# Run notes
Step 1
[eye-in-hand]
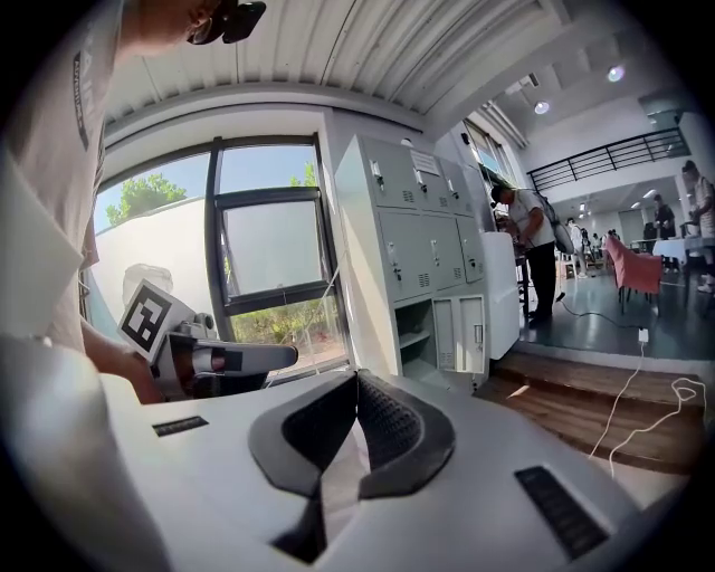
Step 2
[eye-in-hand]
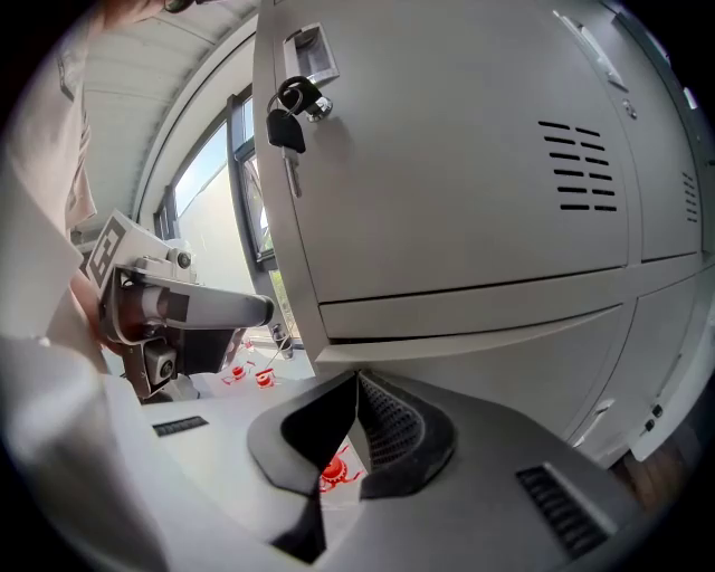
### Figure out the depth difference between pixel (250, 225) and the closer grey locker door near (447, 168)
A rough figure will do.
Around 925 millimetres

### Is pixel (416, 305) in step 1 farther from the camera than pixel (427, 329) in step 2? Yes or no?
Yes

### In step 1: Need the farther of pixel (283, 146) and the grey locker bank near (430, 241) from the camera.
Pixel (283, 146)

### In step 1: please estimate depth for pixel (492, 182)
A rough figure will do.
Around 2587 millimetres

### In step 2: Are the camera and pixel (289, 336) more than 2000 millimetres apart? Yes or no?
No

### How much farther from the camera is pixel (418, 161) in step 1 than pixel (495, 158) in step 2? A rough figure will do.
789 millimetres

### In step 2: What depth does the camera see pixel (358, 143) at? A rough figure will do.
Around 87 millimetres

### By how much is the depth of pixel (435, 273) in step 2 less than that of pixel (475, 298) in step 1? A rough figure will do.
618 millimetres

